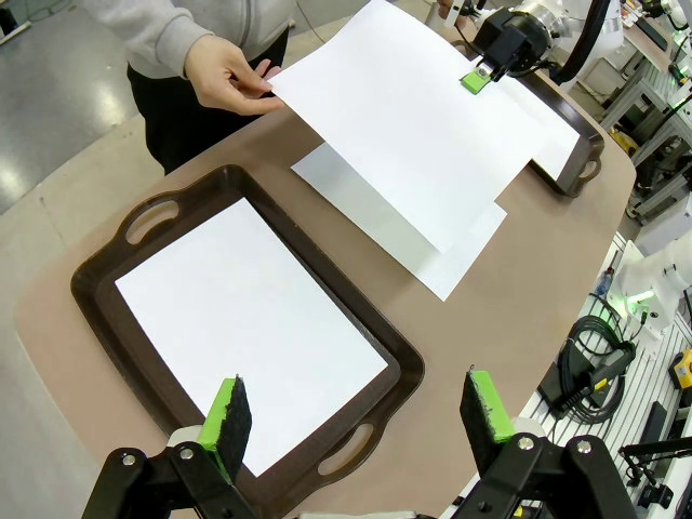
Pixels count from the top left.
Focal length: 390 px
(1) When you look at this picture and think about how far things are from the camera, which would you say is nearer, the spot at pixel [492, 448] or the spot at pixel [135, 174]?
Solution: The spot at pixel [492, 448]
(2) Based on this photo, what's the distance between the spot at pixel [250, 364] and the spot at pixel [381, 291]?
Solution: About 19.5 cm
(3) Which has more distance from the camera: the spot at pixel [266, 417] or the spot at pixel [628, 323]?
Solution: The spot at pixel [628, 323]
(4) Determine whether the spot at pixel [371, 465] is located at a distance greater than 90 cm from the camera. True or false?
Solution: False
(5) Estimate depth: the spot at pixel [250, 364].
Solution: About 44.2 cm
